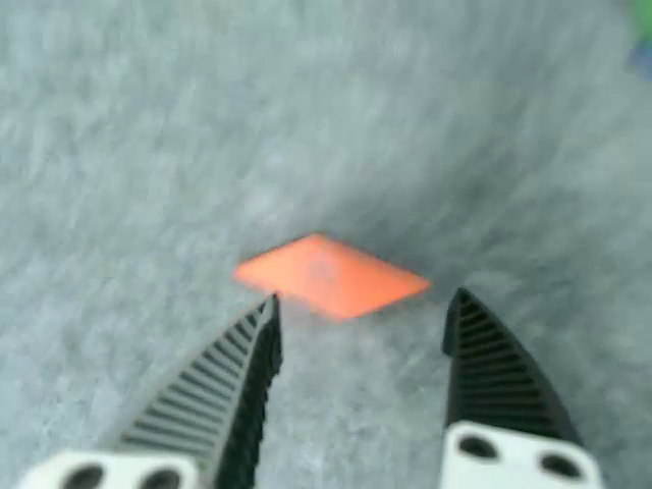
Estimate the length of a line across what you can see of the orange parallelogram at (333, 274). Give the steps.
Actual size ≈ 2.9 cm
Opposite edges: (318, 313), (346, 245)
Size in pixels = √((346 - 318)² + (313 - 245)²) = 74 px
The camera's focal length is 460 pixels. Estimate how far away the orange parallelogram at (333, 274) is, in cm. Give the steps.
Depth = focal length · actual size / size in pixels = 460 · 2.9 / 74 = 18.0 cm
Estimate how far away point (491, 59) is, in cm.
18.3
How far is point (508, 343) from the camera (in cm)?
10.0
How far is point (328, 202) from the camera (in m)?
0.183
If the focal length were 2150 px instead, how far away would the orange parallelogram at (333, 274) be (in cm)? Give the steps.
Depth = focal length · actual size / size in pixels = 2150 · 2.9 / 74 = 84.3 cm
